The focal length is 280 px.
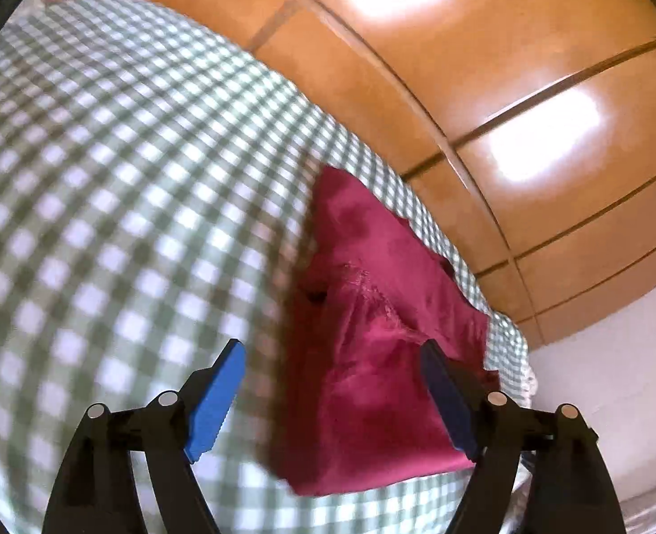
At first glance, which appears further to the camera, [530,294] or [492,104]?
[530,294]

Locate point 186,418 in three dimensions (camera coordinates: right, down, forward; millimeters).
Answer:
(-41, 43, 64)

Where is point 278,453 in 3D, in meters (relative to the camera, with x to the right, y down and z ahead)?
(-0.030, 0.110, 0.135)

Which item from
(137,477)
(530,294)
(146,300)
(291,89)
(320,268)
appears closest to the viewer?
(137,477)

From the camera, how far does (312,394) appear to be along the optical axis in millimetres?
149

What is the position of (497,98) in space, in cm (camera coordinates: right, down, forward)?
(29.0, -29.6, 34.8)

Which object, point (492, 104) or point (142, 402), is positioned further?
point (492, 104)

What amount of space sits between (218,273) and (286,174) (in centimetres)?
13.2

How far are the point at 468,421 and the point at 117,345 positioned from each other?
0.485 ft

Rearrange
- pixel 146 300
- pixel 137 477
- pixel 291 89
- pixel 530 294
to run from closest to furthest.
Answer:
pixel 137 477, pixel 146 300, pixel 291 89, pixel 530 294

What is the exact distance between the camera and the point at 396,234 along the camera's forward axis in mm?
305

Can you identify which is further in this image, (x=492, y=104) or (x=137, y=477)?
(x=492, y=104)

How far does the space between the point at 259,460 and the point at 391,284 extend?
19.9cm

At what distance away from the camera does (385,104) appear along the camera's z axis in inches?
16.04

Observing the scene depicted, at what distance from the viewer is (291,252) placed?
218 mm

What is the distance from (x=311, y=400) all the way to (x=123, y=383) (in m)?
0.104

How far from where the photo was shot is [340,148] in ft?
1.203

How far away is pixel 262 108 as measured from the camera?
0.271 metres

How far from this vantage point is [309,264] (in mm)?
223

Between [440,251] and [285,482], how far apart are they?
471 millimetres

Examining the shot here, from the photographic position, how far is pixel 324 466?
0.120 m

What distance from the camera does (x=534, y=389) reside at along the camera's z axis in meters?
0.847

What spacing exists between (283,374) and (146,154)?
17.5 centimetres
